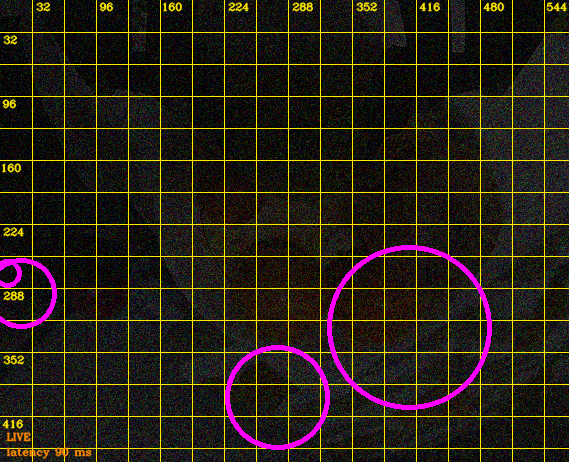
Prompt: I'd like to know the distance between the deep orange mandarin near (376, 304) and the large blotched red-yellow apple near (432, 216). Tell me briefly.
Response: Somewhere around 67 millimeters.

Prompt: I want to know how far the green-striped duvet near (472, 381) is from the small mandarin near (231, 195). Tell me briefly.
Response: Estimated: 648 millimeters.

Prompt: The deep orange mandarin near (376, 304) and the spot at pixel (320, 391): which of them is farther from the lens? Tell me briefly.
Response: Probably the spot at pixel (320, 391).

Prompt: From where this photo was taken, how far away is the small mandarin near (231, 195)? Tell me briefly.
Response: The small mandarin near (231, 195) sits about 132 millimeters away.

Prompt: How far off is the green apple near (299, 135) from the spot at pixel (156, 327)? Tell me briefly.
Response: The distance is about 683 millimeters.

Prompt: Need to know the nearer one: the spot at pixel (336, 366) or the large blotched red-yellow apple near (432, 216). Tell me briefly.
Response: The closer one is the large blotched red-yellow apple near (432, 216).

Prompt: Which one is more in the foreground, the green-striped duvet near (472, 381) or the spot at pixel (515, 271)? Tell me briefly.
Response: The spot at pixel (515, 271) is closer.

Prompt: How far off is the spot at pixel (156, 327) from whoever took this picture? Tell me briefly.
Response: Depth: 609 millimeters.

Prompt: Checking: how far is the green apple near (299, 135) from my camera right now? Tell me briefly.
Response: The depth is 80 millimeters.

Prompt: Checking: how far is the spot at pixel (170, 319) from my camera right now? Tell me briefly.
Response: Maybe 612 millimeters.

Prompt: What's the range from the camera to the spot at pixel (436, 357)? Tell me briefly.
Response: Close to 478 millimeters.

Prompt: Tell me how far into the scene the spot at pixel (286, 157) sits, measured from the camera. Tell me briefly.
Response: That's 84 millimeters.

